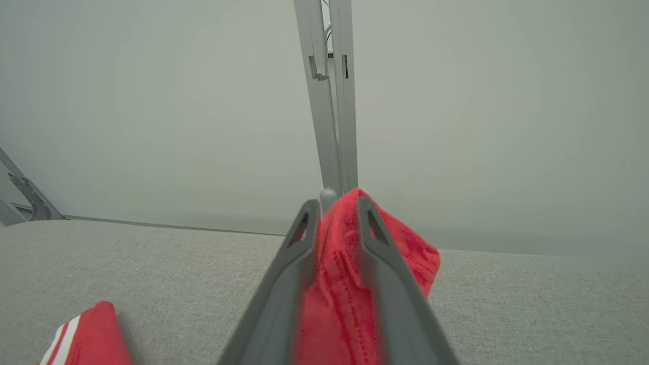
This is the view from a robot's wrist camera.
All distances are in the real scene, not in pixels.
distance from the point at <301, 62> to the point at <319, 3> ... 8.6 cm
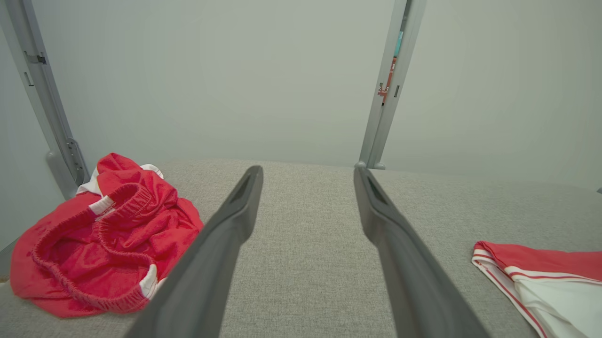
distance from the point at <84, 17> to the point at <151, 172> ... 65.6 cm
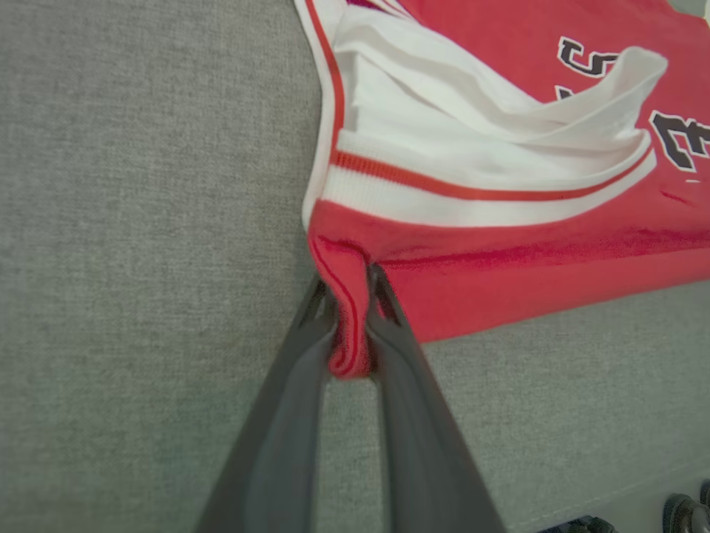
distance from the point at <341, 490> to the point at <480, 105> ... 14.6 cm
